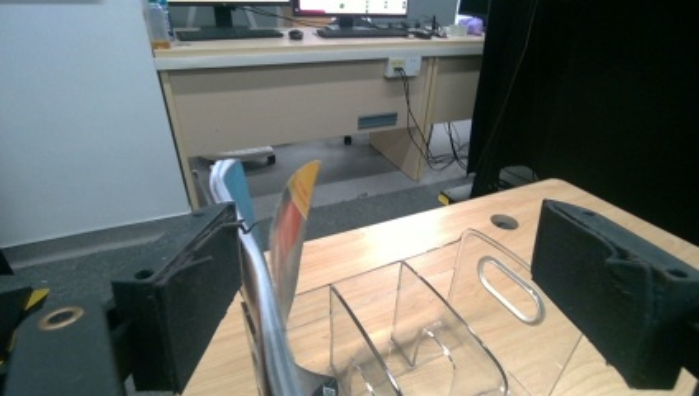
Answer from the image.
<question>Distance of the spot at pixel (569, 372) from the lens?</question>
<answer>0.40 m or so.</answer>
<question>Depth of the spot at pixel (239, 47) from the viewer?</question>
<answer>Approximately 1.38 m.</answer>
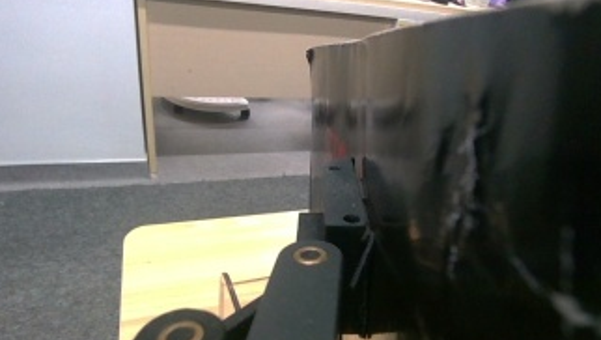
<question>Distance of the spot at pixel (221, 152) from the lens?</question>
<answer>1.82 m or so.</answer>
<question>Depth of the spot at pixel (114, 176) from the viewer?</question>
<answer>Approximately 1.56 m.</answer>
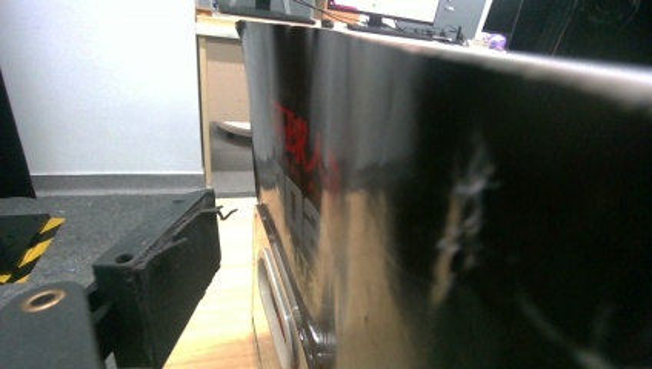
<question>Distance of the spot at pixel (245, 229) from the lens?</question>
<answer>0.43 m or so.</answer>
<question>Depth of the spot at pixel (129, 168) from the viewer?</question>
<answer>Approximately 1.45 m.</answer>
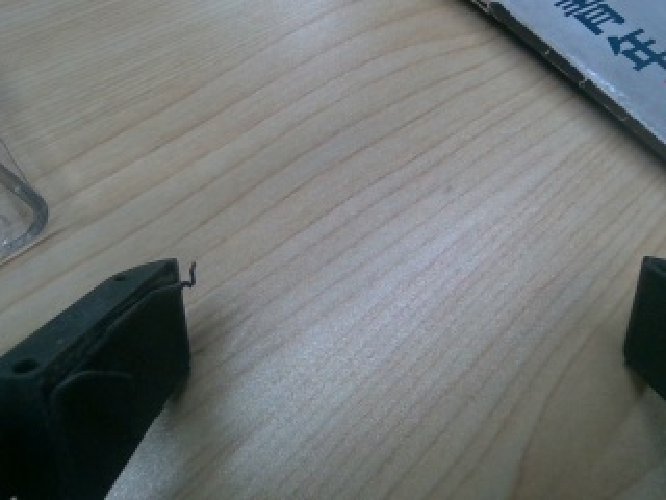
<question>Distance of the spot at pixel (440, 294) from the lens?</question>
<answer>0.10 m or so.</answer>
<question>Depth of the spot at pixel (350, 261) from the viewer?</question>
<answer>Approximately 0.10 m.</answer>
